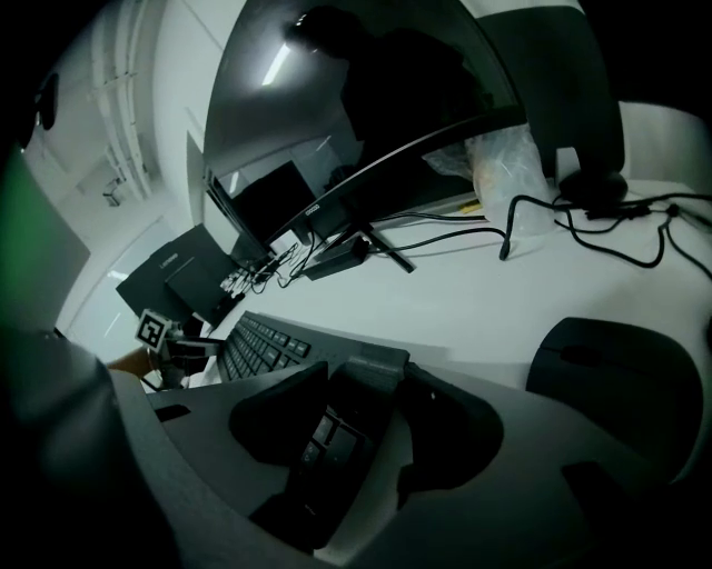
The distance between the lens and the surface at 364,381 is 9 centimetres.
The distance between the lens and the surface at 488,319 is 10 centimetres.
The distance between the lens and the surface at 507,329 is 9 centimetres.
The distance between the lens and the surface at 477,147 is 12 centimetres.
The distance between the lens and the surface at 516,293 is 10 centimetres.
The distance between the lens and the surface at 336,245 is 37 centimetres.
